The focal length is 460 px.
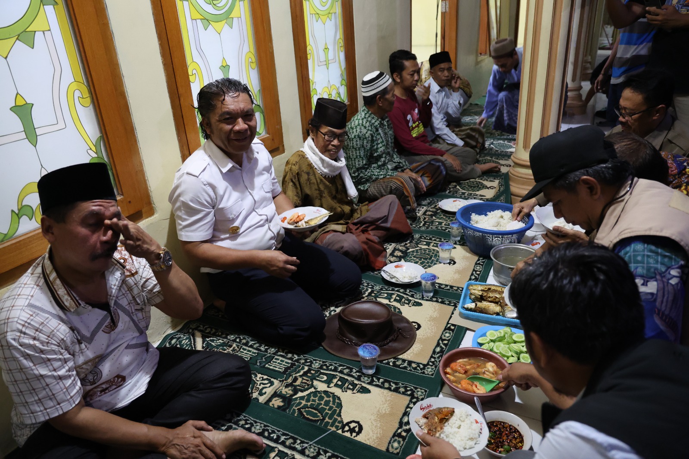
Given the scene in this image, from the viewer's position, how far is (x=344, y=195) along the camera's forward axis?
397 cm

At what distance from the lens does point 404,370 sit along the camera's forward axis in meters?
2.58

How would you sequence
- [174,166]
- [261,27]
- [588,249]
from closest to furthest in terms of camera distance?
1. [588,249]
2. [174,166]
3. [261,27]

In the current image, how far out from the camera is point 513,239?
11.4ft

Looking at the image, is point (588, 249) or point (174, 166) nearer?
point (588, 249)

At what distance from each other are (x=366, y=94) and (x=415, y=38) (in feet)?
19.1

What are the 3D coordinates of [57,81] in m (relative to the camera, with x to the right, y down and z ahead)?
(-1.46, -0.75, 2.34)

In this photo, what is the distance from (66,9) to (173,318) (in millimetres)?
1921

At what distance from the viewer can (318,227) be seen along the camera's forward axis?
3.72 meters

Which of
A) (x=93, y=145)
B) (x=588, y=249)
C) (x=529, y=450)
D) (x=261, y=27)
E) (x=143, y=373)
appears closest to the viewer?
(x=588, y=249)

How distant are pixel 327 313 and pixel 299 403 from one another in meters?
0.87

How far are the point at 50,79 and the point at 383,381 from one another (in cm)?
232

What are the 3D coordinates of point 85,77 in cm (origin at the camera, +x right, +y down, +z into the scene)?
(-138, -81, 246)

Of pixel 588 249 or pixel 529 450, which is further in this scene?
pixel 529 450

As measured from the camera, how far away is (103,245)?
1769mm

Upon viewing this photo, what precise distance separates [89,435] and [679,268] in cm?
228

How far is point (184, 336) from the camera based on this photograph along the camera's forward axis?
3057 mm

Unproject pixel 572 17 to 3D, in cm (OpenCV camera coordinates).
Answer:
(196, -182, 397)

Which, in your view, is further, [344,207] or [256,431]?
[344,207]

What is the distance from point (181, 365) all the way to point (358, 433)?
0.92 m

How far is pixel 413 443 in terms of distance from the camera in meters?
2.12

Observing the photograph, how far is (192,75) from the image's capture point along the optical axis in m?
3.12

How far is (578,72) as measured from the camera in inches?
195
